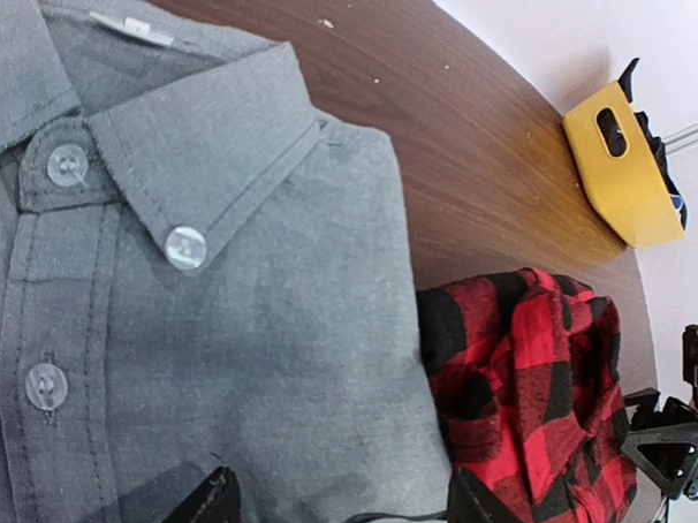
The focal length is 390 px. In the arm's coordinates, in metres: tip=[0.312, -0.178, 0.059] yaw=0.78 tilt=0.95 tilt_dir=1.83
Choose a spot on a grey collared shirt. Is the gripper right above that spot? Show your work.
Grey collared shirt: pixel (187, 288)
Spot straight below the gripper: (305, 479)
Error right in the image ≈ -0.041 m
Error up in the image ≈ 0.054 m
Image right, in the arm's axes = (cos(yaw), sin(yaw)) = (cos(0.78), sin(0.78)) = (0.711, 0.703)
Image up, in the arm's axes = (-sin(yaw), cos(yaw)) = (-0.703, 0.711)
Move = error right × image right + error up × image up = -0.041 × (0.711, 0.703) + 0.054 × (-0.703, 0.711) = (-0.067, 0.010) m
Target = tip + move = (0.312, -0.178) + (-0.067, 0.010) = (0.245, -0.168) m
Distance to move = √((-0.067)² + 0.010²) = 0.068 m
Lined up (within 0.02 m)? 0.068 ≥ 0.02, so no
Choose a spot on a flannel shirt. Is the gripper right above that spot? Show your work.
Flannel shirt: pixel (520, 346)
Spot straight below the gripper: (305, 479)
Error right in the image ≈ 0.104 m
Error up in the image ≈ 0.051 m
Image right, in the arm's axes = (cos(yaw), sin(yaw)) = (cos(0.78), sin(0.78)) = (0.711, 0.703)
Image up, in the arm's axes = (-sin(yaw), cos(yaw)) = (-0.703, 0.711)
Move = error right × image right + error up × image up = 0.104 × (0.711, 0.703) + 0.051 × (-0.703, 0.711) = (0.038, 0.109) m
Target = tip + move = (0.312, -0.178) + (0.038, 0.109) = (0.350, -0.069) m
Distance to move = √(0.038² + 0.109²) = 0.115 m
Lined up (within 0.02 m)? 0.115 ≥ 0.02, so no
